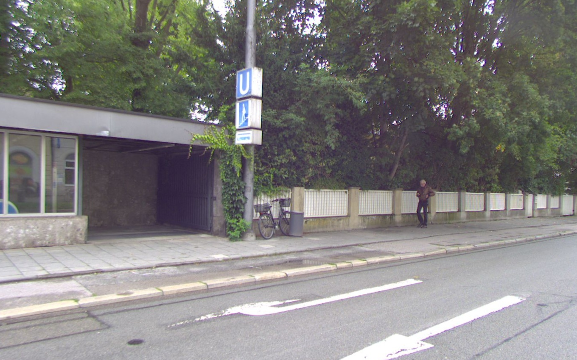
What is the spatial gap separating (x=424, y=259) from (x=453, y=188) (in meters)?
11.6

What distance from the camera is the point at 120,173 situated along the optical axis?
1396 cm

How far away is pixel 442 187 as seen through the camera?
19871 millimetres

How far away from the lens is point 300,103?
1263cm

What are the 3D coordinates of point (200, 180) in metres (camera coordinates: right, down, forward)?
(-2.62, 0.01, 12.39)

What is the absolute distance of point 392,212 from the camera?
55.9 ft

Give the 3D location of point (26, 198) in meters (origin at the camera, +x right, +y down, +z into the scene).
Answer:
(-7.68, 0.51, 12.12)

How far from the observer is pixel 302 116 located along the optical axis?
1281cm

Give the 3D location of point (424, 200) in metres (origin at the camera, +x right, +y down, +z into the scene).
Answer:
(5.48, 0.82, 17.12)

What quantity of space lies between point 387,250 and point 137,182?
8.64m

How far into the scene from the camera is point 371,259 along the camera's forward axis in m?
9.55

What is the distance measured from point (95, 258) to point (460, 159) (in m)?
16.8

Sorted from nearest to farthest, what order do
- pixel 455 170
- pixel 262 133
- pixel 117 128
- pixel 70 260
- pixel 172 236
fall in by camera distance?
pixel 70 260 → pixel 117 128 → pixel 172 236 → pixel 262 133 → pixel 455 170

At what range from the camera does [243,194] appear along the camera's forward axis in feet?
37.9

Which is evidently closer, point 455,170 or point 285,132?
point 285,132

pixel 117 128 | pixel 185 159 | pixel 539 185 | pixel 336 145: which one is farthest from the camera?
pixel 539 185

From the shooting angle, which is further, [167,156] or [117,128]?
[167,156]

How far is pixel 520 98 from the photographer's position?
48.1 ft

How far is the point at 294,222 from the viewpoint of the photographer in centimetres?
1246

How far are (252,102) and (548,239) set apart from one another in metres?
12.2

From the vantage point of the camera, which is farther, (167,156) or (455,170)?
(455,170)

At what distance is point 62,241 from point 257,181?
5.30 meters

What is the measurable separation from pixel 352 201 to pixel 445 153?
6.90m
